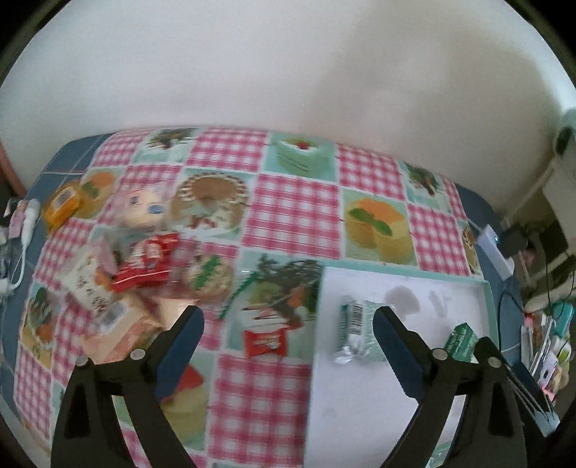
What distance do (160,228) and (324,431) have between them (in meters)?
0.304

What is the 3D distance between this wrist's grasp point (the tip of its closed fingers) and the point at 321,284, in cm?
8.6

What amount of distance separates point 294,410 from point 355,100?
44.7 centimetres

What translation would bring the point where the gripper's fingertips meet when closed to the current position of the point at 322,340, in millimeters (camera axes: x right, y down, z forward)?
(36, 60, 78)

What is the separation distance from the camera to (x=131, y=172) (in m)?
0.291

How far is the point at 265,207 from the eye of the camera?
286 millimetres

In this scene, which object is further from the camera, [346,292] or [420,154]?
[420,154]

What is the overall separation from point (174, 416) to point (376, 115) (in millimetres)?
518

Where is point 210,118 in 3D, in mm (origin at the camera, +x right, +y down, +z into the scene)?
(-150, -252, 362)

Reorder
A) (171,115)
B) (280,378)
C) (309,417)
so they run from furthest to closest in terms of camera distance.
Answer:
(171,115) → (280,378) → (309,417)

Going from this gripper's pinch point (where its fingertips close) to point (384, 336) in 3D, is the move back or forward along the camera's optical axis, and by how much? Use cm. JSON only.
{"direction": "back", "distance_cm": 4.0}

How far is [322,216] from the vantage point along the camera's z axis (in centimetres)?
28.8

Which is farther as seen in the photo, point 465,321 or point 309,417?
point 465,321

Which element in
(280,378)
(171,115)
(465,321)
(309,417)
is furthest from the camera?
(171,115)

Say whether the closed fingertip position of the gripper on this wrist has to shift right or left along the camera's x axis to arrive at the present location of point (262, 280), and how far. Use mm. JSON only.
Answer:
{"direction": "left", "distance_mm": 27}

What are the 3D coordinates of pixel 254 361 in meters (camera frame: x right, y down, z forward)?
(-0.032, 0.112, 0.194)

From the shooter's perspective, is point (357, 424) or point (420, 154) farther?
point (420, 154)

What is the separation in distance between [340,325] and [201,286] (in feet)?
0.486

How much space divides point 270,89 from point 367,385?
44.8 cm

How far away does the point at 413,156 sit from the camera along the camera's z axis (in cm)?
37.2

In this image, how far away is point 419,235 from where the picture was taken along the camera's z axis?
0.974 feet

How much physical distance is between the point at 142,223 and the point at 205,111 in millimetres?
267

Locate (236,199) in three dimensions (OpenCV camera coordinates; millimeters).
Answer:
(-67, -63, 287)

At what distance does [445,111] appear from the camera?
0.272 metres

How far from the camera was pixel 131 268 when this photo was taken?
0.603 ft

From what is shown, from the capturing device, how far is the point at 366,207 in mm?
305

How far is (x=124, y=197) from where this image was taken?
22.0 cm
